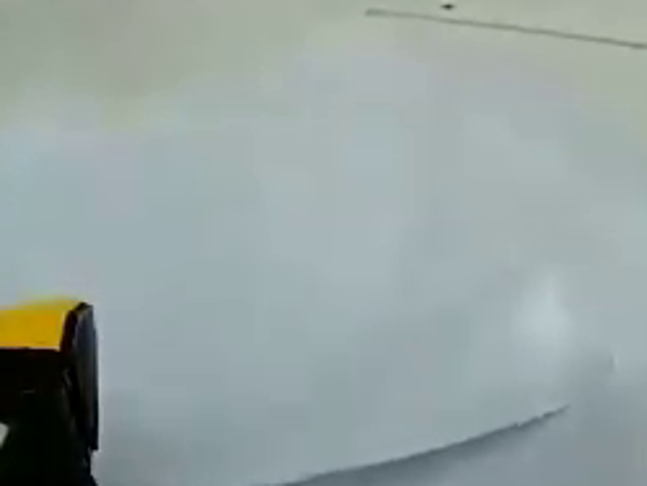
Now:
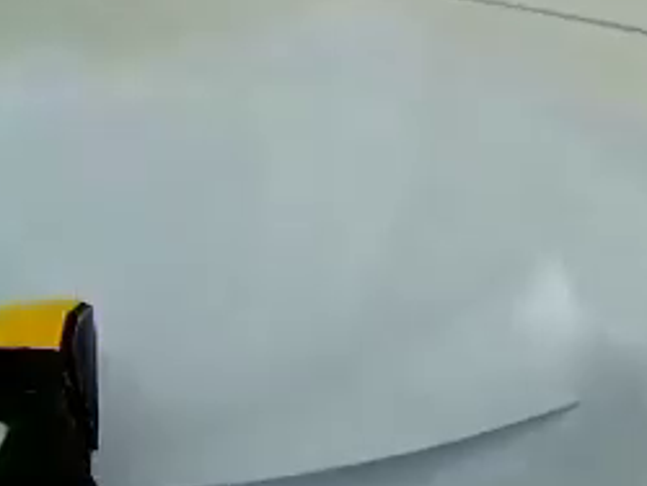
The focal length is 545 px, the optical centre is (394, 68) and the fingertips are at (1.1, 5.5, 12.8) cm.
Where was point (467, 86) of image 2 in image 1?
[464, 111]
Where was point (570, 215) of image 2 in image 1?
[563, 230]
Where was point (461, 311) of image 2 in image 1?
[458, 324]
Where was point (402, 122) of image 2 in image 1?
[401, 149]
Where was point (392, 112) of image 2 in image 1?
[391, 140]
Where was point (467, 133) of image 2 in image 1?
[463, 156]
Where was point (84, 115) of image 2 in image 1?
[97, 156]
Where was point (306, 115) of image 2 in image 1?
[309, 147]
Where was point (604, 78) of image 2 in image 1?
[598, 95]
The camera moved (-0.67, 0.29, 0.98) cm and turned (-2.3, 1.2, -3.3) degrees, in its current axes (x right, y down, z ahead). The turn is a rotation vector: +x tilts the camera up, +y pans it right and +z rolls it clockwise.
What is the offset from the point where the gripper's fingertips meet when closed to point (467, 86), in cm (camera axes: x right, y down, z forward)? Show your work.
Match in image 1: (464, 111)
Lens distortion: too large to triangulate
Depth ≈ 25.4 cm
Right of the camera = (x - centre x) · depth / focal length = (467 - 394) · 25.4 / 545 = 3.4 cm
Down from the camera = (y - centre y) · depth / focal length = (86 - 68) · 25.4 / 545 = 0.8 cm
From the fingertips = (right, down, depth) - fingertips = (3.4, 0.8, 25.4) - (1.1, 5.5, 12.8) = (2.3, -4.7, 12.6) cm
Between the fingers? no
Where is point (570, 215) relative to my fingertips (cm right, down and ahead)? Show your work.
Match in image 1: (563, 230)
Lens distortion: large, but it has little effect on this depth
Corrected for the turn = (563, 230) rotated by (2.3, -1.2, 3.3) degrees = (540, 214)
Shift in x = 540 - 570 = -30 px
Pixels from centre = 540 - 394 = 146 px
Depth = (focal length · move right - pixels from centre · move ahead) / shift = (545 · (-0.67) - 146 · 0.98) / (-30) = (-365.15 - 143.08) / (-30) = -508.23 / (-30) = 16.9 cm
Right of the camera ≈ 5.8 cm
Down from the camera ≈ 4.9 cm
From the fingertips = (right, down, depth) - fingertips = (5.8, 4.9, 16.9) - (1.1, 5.5, 12.8) = (4.7, -0.6, 4.1) cm
Between the fingers? no
